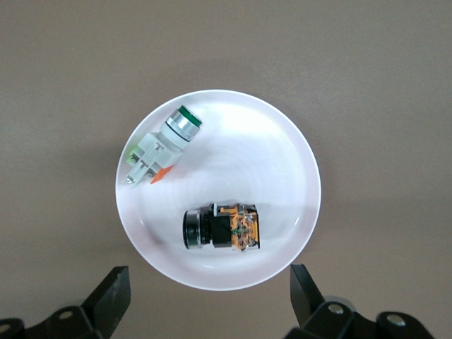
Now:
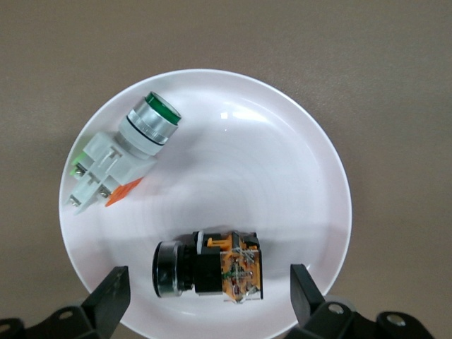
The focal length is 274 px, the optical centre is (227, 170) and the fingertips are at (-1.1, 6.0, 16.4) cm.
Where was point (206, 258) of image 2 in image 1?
[220, 219]
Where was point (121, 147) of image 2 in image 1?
[162, 143]
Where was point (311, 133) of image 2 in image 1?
[292, 133]
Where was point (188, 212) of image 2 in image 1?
[206, 189]
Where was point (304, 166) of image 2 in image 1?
[288, 156]
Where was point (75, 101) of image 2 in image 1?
[125, 112]
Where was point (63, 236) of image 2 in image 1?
[118, 208]
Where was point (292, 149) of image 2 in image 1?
[279, 144]
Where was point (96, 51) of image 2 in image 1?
[140, 76]
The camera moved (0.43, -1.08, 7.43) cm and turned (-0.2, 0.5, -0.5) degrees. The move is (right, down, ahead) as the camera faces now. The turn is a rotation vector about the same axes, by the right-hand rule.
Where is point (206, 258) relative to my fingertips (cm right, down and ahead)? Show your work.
Same point in image 1: (220, 219)
Lens distortion: small
Corrected for the turn = (220, 219) rotated by (0.2, -0.5, 0.5) degrees = (217, 218)
Shift in y = 218 - 258 = -40 px
Pixels from centre = 218 - 170 = 48 px
Depth = (focal length × move down - pixels from centre × move ahead) / shift = (274 × (-1.08) - 48 × 7.43) / (-40) = (-295.92 - 356.64) / (-40) = -652.56 / (-40) = 16.3 cm
Right of the camera = (x - centre x) × depth / focal length = (206 - 227) × 16.3 / 274 = -1.2 cm
Down from the camera = (y - centre y) × depth / focal length = (258 - 170) × 16.3 / 274 = 5.2 cm
Offset = (right, down, depth) - fingertips = (-1.2, 5.2, 16.3) - (-1.1, 6.0, 16.4) = (-0.1, -0.8, -0.1) cm
Between the fingers? yes
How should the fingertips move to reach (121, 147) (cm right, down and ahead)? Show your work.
Same point in image 1: (162, 143)
Lens distortion: small
Corrected for the turn = (162, 143) rotated by (0.2, -0.5, 0.5) degrees = (160, 141)
Shift in x = 160 - 121 = 39 px
Pixels from centre = 160 - 227 = -67 px
Depth = (focal length × move right - pixels from centre × move ahead) / shift = (274 × 0.43 - (-67) × 7.43) / 39 = (117.82 - (-497.81)) / 39 = 615.63 / 39 = 15.8 cm
Right of the camera = (x - centre x) × depth / focal length = (121 - 227) × 15.8 / 274 = -6.1 cm
Down from the camera = (y - centre y) × depth / focal length = (147 - 170) × 15.8 / 274 = -1.3 cm
Offset = (right, down, depth) - fingertips = (-6.1, -1.3, 15.8) - (-1.1, 6.0, 16.4) = (-5.0, -7.3, -0.6) cm
Between the fingers? no
